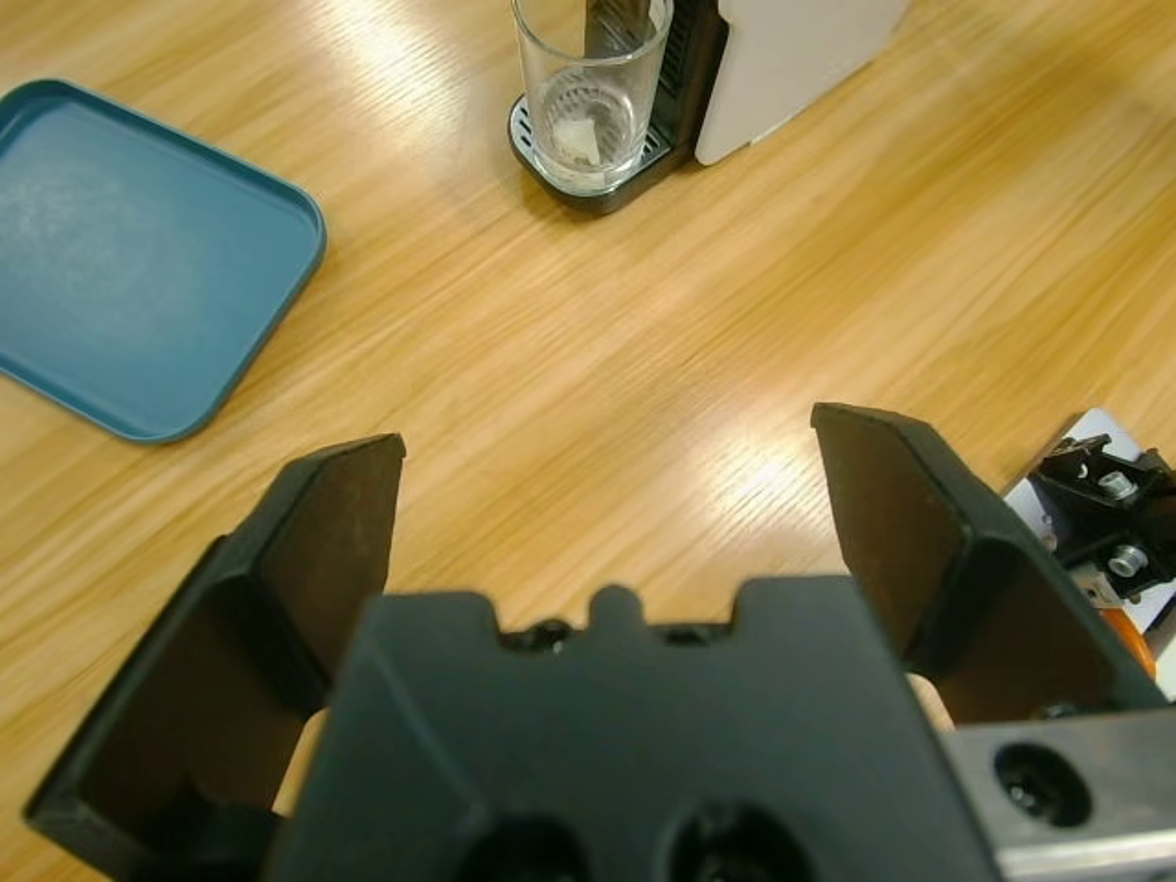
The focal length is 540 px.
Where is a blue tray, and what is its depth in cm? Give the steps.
Position in the image: (127, 258)
Edges: (56, 401), (181, 135)
Size in the image = √((181 - 56)² + (401 - 135)²) = 294 px
Physical size ≈ 17.4 cm
Distance = focal length × physical size / size in the image = 540 × 17.4 / 294 = 32.0 cm
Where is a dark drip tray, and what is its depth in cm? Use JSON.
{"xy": [598, 199], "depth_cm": 32.1}
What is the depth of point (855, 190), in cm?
36.1
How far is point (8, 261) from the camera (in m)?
0.306
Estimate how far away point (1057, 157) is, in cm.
38.0
